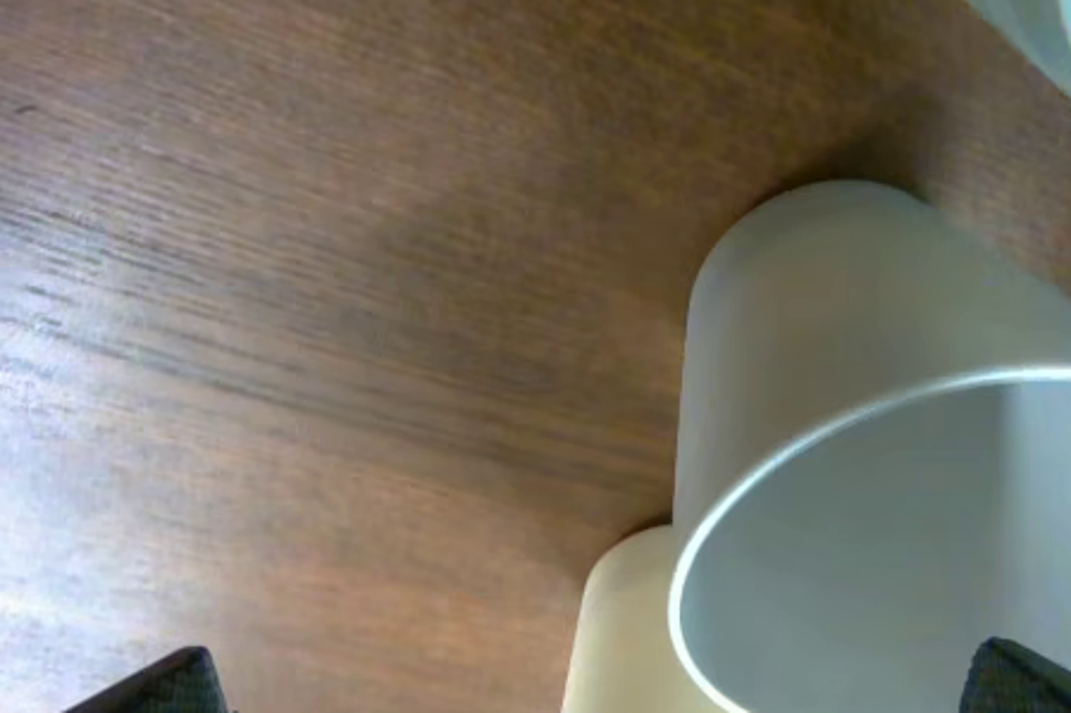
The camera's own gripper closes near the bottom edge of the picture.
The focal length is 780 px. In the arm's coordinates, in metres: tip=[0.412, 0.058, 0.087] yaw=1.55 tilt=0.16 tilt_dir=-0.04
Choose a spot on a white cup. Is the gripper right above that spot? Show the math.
White cup: pixel (964, 480)
Spot straight below the gripper: (603, 311)
Gap right in the image ≈ 0.070 m
Gap up in the image ≈ -0.016 m
Image right, in the arm's axes = (cos(yaw), sin(yaw)) = (cos(1.55), sin(1.55)) = (0.021, 1.000)
Image up, in the arm's axes = (-sin(yaw), cos(yaw)) = (-1.000, 0.021)
Move = gap right × image right + gap up × image up = 0.070 × (0.021, 1.000) + (-0.016) × (-1.000, 0.021) = (0.017, 0.070) m
Target = tip + move = (0.412, 0.058) + (0.017, 0.070) = (0.429, 0.128) m
Distance to move = √(0.017² + 0.070²) = 0.072 m
Lined up (within 0.02 m)? 0.072 ≥ 0.02, so no
